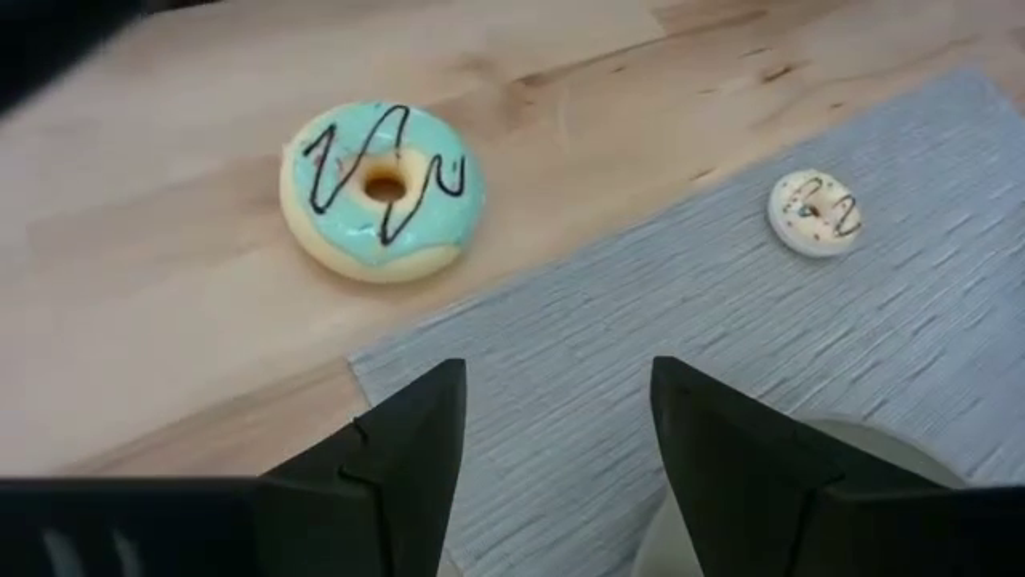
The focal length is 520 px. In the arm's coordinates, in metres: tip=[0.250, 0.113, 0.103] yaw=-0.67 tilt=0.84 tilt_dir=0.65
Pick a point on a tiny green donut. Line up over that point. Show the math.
Tiny green donut: at (386, 233)
Where the gripper would land: (469, 461)
Gap right in the picture ≈ -0.041 m
Gap up in the picture ≈ 0.078 m
Picture right, in the arm's axes = (cos(yaw), sin(yaw)) = (cos(-0.67), sin(-0.67)) = (0.784, -0.621)
Picture up, in the arm's axes = (-sin(yaw), cos(yaw)) = (0.621, 0.784)
Move = gap right × picture right + gap up × picture up = -0.041 × (0.784, -0.621) + 0.078 × (0.621, 0.784) = (0.016, 0.087) m
Goal = tip + move = (0.250, 0.113) + (0.016, 0.087) = (0.266, 0.200) m
Distance to move = √(0.016² + 0.087²) = 0.088 m
Lined up already (within 0.02 m)? 0.088 ≥ 0.02, so no
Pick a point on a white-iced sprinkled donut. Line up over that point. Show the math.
White-iced sprinkled donut: at (812, 205)
Where the gripper would land: (469, 461)
Gap right in the picture ≈ 0.172 m
Gap up in the picture ≈ 0.130 m
Picture right, in the arm's axes = (cos(yaw), sin(yaw)) = (cos(-0.67), sin(-0.67)) = (0.784, -0.621)
Picture up, in the arm's axes = (-sin(yaw), cos(yaw)) = (0.621, 0.784)
Move = gap right × picture right + gap up × picture up = 0.172 × (0.784, -0.621) + 0.130 × (0.621, 0.784) = (0.216, -0.005) m
Goal = tip + move = (0.250, 0.113) + (0.216, -0.005) = (0.466, 0.108) m
Distance to move = √(0.216² + (-0.005)²) = 0.216 m
Lined up already (within 0.02 m)? 0.216 ≥ 0.02, so no
